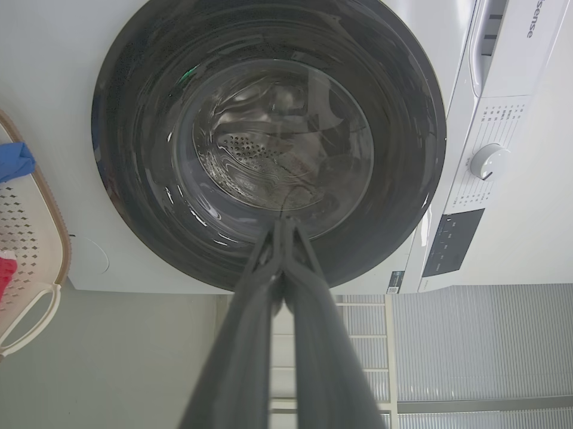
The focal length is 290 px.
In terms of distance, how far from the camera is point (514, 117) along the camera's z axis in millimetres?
407

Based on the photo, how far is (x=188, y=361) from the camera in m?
1.333

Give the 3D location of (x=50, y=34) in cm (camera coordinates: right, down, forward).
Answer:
(-30.6, -23.3, 36.4)

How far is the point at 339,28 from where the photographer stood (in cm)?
32.2

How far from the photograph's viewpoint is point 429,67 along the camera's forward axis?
1.129 feet

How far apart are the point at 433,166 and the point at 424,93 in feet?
0.339

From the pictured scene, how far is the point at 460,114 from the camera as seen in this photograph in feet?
1.312

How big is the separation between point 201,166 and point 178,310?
3.027ft

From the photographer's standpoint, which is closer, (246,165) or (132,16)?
(132,16)

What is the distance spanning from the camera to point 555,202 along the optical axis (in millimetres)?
510

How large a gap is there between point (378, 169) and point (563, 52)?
0.949ft

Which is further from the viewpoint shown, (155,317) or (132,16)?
(155,317)

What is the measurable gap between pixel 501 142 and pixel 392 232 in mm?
217

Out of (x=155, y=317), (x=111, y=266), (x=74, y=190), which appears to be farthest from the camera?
(x=155, y=317)

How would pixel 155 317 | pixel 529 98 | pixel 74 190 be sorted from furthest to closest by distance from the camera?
pixel 155 317 → pixel 74 190 → pixel 529 98

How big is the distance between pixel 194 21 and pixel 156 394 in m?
1.178

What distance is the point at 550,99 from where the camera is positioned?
1.289ft

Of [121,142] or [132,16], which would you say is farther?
[121,142]

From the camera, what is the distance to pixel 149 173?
1.423 feet

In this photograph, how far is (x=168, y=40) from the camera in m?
0.335

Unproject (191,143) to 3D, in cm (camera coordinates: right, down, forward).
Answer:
(-15.4, -11.6, 47.7)

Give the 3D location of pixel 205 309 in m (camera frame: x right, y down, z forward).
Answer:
(-0.421, 0.495, 1.548)

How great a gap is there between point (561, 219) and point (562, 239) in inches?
2.40
